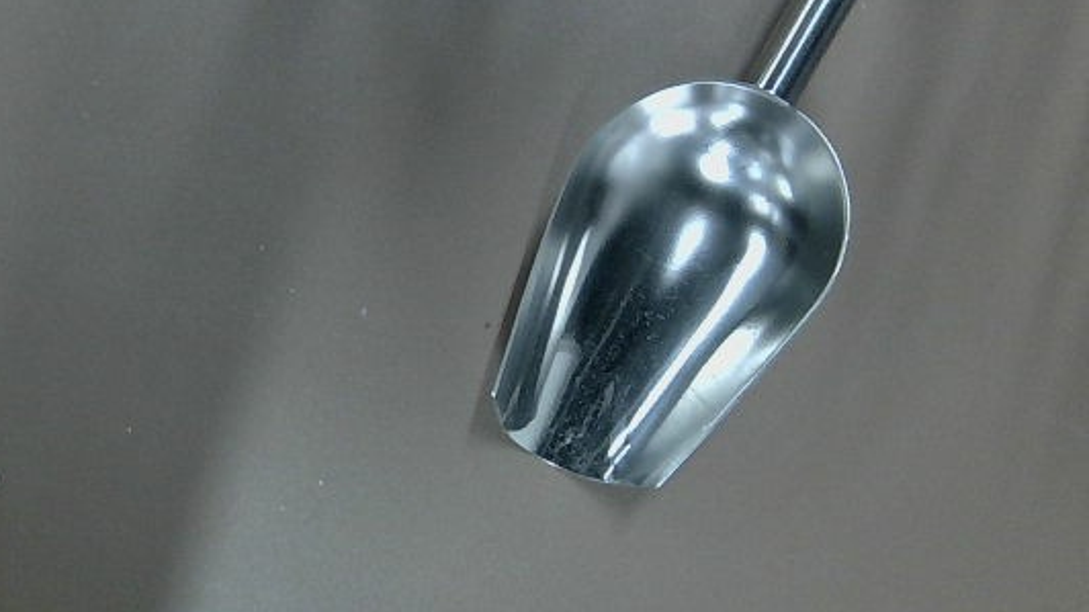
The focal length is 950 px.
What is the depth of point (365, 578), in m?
0.344
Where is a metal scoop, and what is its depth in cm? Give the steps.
Position in the image: (694, 236)
Endpoints: (658, 92), (842, 248)
Span in the image = sqrt((842 - 658)^2 + (248 - 92)^2) = 241 px
True span: about 8.2 cm
Depth = focal length * true span / span in the image = 950 * 8.2 / 241 = 32.3 cm
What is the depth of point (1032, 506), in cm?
36.9
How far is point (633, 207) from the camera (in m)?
0.328
